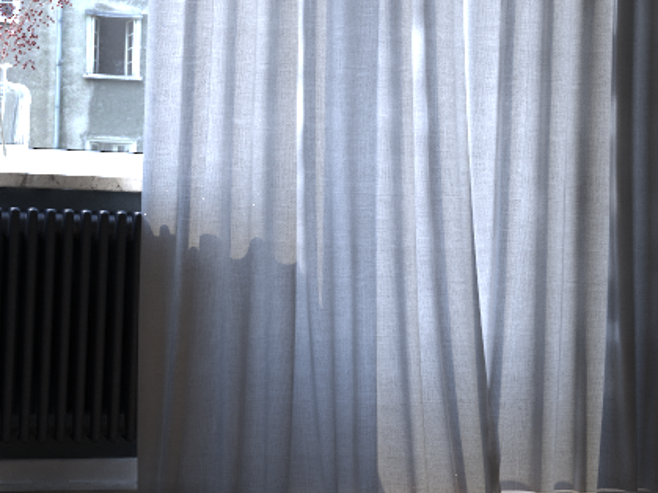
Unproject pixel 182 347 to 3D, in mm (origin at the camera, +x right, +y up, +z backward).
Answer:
(-376, -260, -3575)

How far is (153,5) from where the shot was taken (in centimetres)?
357

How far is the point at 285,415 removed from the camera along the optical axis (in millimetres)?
3660

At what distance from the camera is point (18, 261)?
350 cm

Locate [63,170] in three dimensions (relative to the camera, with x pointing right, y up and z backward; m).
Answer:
(-0.75, 0.21, -3.87)

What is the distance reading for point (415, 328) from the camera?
148 inches

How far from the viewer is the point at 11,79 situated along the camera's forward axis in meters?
3.83

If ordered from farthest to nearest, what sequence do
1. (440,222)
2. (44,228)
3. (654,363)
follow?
(654,363), (440,222), (44,228)

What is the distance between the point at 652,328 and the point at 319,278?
1039 millimetres

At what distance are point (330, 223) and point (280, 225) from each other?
0.47ft

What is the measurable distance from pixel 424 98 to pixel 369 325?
0.64 meters

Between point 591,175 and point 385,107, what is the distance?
640mm

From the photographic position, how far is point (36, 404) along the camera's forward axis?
357 centimetres

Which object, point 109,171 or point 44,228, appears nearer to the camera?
point 44,228

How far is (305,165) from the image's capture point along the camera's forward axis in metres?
3.67

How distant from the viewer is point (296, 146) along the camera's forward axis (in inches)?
144

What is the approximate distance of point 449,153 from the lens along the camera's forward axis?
149 inches

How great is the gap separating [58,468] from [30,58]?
3.72 ft

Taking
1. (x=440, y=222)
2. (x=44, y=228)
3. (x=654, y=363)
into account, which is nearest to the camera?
(x=44, y=228)

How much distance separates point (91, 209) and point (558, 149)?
4.27ft

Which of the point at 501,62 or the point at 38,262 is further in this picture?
the point at 501,62

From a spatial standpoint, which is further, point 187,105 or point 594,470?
point 594,470

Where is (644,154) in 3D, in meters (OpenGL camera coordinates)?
(0.90, 0.27, -4.07)
